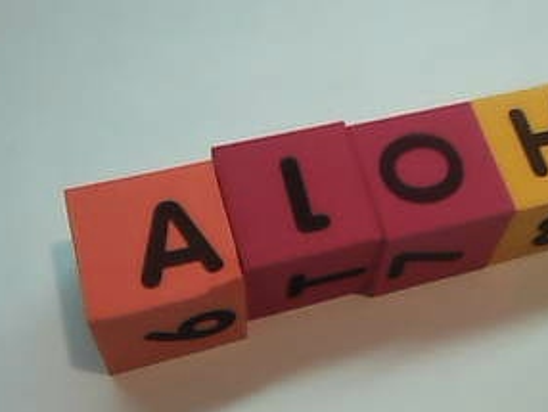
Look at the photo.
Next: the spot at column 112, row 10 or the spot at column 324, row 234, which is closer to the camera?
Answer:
spot at column 324, row 234
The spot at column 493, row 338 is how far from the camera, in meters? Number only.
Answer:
0.336
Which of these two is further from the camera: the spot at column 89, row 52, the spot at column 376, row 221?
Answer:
spot at column 89, row 52
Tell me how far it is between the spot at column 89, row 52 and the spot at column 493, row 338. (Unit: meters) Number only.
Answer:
0.213
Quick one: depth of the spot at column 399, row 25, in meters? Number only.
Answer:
0.406
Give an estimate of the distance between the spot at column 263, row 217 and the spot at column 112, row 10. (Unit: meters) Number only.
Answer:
0.155
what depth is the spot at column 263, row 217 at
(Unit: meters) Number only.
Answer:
0.303
